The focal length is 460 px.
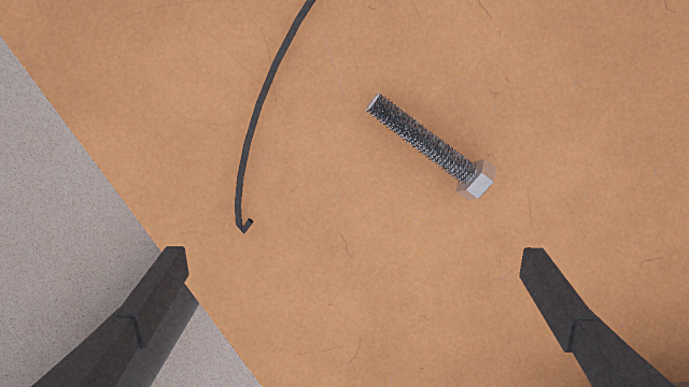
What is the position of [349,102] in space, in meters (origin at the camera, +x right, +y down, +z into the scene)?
(0.002, -0.045, 0.230)

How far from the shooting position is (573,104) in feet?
0.740

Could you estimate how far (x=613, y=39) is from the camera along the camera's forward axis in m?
0.214

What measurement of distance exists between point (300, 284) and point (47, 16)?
18.6cm

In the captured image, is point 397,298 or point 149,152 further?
point 397,298

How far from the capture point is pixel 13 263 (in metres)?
0.570

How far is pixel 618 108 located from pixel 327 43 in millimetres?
144

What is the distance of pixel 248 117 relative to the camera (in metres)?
0.235

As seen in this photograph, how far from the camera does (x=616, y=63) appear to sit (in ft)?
0.716

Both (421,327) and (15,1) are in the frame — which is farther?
(421,327)

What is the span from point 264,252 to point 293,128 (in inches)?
2.88

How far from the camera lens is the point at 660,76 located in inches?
8.63

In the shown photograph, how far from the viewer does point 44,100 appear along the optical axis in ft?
2.456

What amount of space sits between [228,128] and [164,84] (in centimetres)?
3.8

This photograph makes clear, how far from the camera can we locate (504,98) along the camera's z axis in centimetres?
22.6

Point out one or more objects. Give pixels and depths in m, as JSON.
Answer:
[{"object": "bolt", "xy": [435, 148], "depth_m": 0.222}]

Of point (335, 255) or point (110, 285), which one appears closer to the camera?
point (335, 255)

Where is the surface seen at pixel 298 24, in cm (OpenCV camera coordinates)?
(-2.1, -7.9, 21.5)
